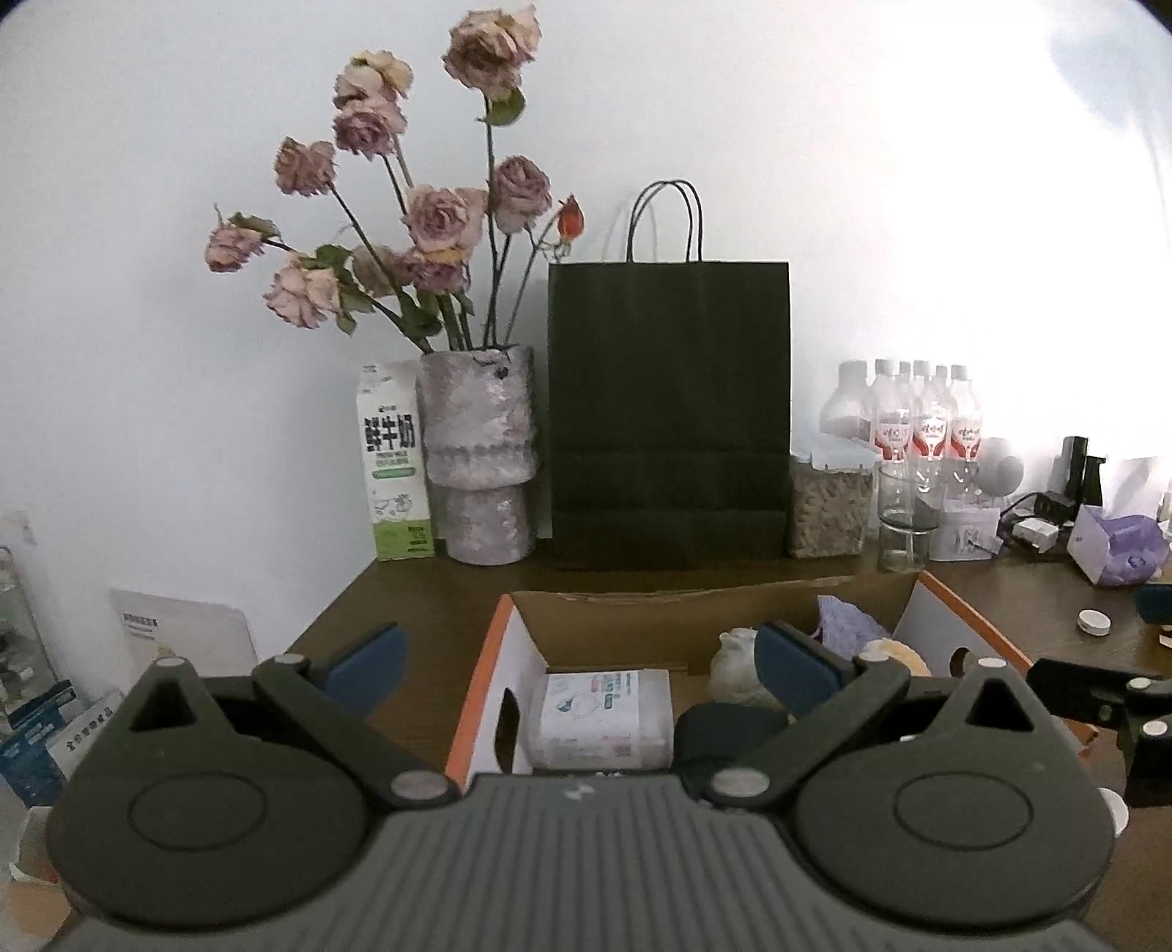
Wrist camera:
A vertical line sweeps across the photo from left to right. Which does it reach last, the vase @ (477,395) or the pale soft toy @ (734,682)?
the pale soft toy

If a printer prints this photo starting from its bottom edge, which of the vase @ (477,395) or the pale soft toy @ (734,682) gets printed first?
the pale soft toy

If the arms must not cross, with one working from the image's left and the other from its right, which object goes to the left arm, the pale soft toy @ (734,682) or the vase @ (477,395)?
the vase

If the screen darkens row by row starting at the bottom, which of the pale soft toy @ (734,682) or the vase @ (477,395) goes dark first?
the pale soft toy

